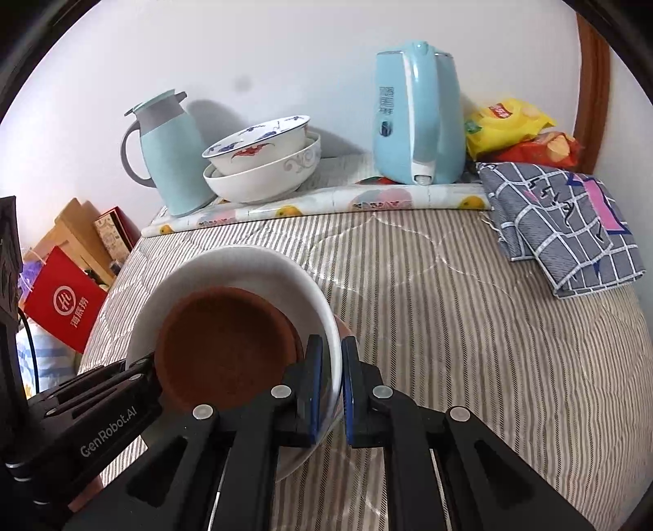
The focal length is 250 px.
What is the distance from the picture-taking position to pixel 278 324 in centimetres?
12.0

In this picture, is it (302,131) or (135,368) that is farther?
(302,131)

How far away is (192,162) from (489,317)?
491 millimetres

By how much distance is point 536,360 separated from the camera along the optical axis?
16.7cm

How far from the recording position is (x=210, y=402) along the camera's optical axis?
0.338 feet

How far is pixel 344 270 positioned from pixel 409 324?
9.2cm

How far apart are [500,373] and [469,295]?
84 mm

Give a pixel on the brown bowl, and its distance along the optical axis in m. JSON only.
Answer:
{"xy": [225, 347], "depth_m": 0.123}

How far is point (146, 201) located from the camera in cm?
55.2

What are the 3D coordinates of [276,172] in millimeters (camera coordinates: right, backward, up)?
(-71, -298, 136)

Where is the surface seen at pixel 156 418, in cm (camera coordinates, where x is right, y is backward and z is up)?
(-8.7, -8.8, -6.9)

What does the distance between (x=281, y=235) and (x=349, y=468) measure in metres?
0.28

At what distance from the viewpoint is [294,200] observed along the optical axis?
32.7 cm

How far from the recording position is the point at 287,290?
129mm

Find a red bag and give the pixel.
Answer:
[65,311]

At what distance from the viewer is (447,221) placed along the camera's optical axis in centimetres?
28.8

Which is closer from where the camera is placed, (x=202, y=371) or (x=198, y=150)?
(x=202, y=371)

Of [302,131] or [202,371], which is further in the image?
[302,131]

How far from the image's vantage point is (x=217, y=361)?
4.66 inches
